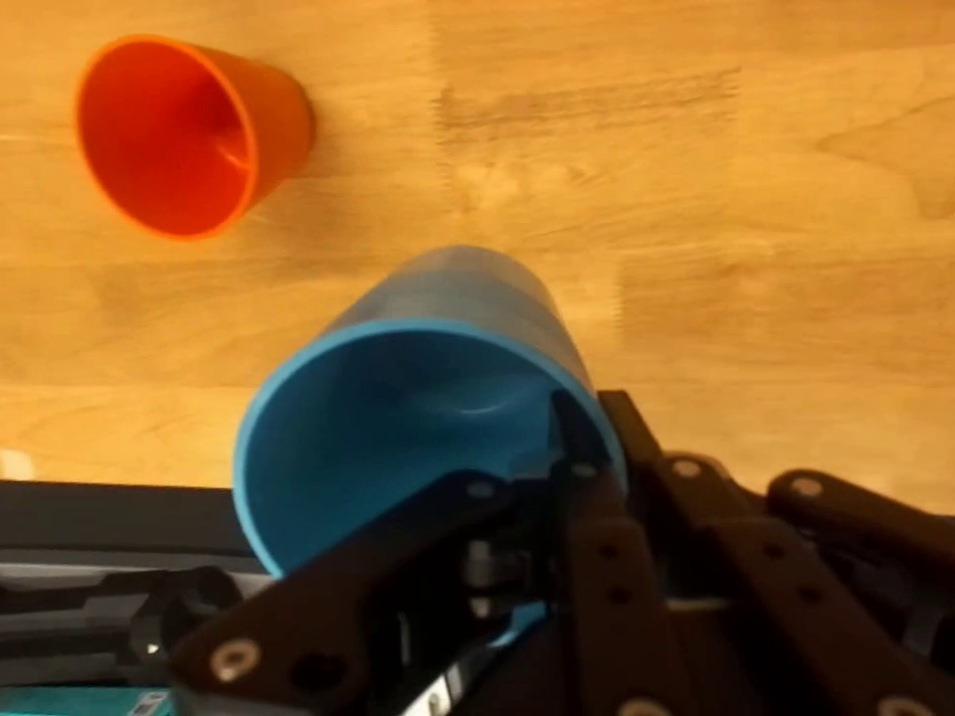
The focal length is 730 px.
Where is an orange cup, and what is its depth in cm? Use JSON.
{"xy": [170, 140], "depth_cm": 34.2}
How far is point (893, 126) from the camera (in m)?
0.31
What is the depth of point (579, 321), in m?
0.37
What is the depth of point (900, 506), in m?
0.12
